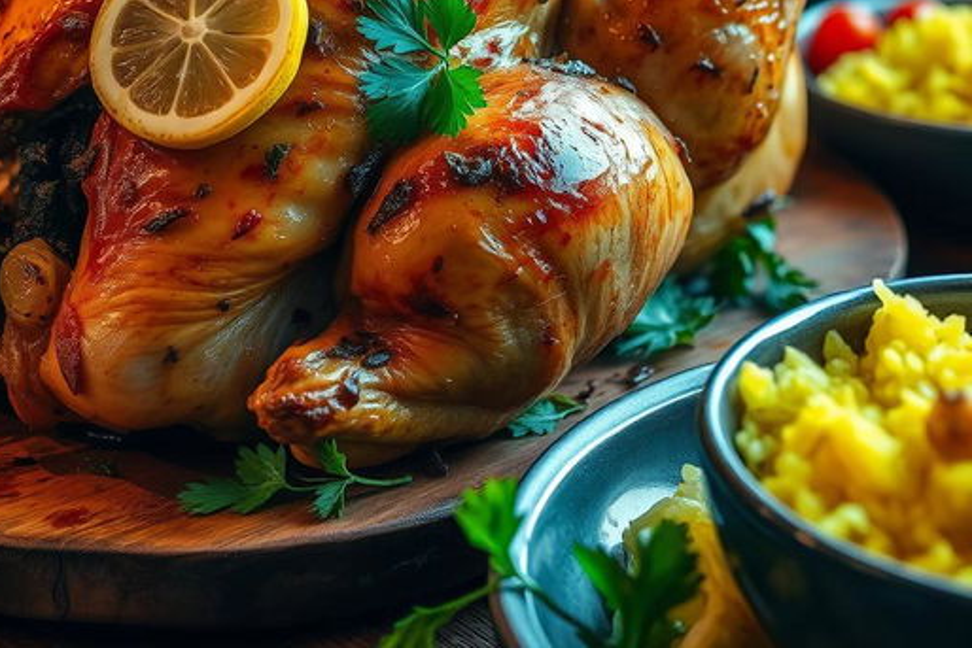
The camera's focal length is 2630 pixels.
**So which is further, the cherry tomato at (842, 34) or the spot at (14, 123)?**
The cherry tomato at (842, 34), it's more distant.

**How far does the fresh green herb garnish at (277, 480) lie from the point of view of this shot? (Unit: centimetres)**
About 61cm from the camera.

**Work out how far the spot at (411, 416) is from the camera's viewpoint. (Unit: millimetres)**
Roughly 609mm.

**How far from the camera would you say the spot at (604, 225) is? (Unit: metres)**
0.61m.

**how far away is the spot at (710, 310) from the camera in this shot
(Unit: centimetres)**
It's 69cm away.

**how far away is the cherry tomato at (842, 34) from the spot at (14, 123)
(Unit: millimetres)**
It comes to 294mm.

